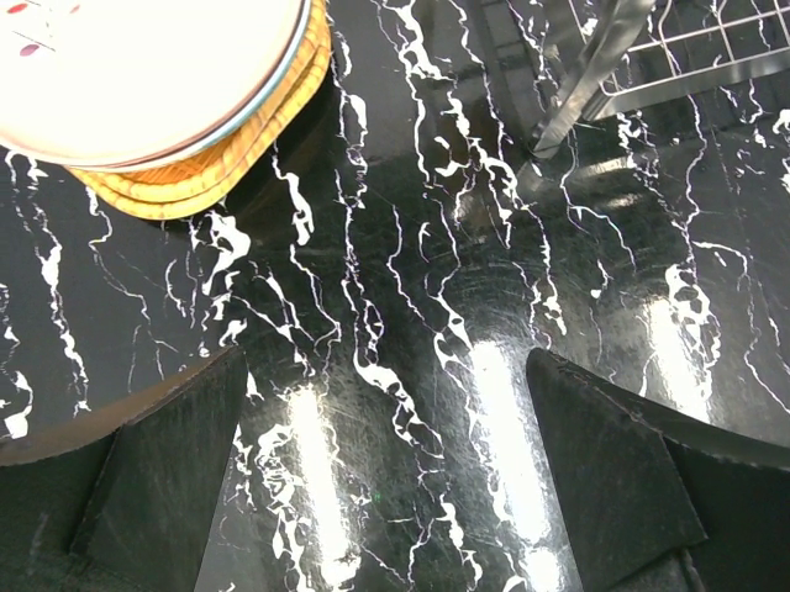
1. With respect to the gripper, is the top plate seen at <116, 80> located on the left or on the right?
Left, that's it.
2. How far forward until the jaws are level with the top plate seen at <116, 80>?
Estimated 170 mm.
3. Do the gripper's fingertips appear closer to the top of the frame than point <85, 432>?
Yes.
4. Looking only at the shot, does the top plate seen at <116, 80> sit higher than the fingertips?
Yes.
